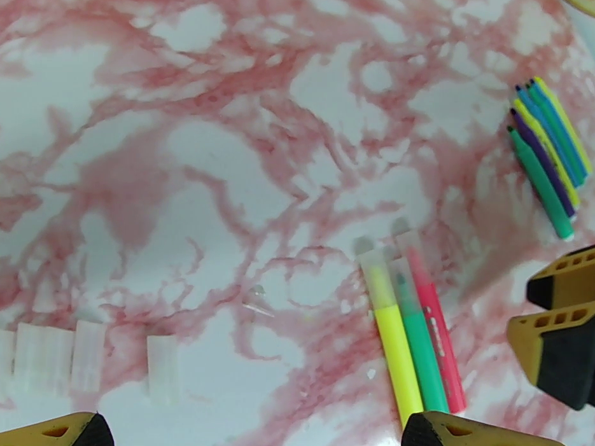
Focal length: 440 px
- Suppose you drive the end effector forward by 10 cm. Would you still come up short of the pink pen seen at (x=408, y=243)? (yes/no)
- yes
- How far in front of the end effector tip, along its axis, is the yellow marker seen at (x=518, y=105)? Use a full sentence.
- Depth-wise, along the approach, the yellow marker seen at (x=518, y=105) lies in front of the fingers by 27.4 cm.
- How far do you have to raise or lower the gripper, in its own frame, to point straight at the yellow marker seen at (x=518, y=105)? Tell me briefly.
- Go 3.2 cm up.
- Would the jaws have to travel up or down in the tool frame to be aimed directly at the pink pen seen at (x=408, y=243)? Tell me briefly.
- You'd move down.
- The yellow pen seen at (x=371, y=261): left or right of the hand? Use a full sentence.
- Measured against the claw, the yellow pen seen at (x=371, y=261) lies right.
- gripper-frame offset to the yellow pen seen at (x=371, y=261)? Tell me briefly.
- You'd move 8.2 cm right, 5.2 cm down and 15.2 cm forward.
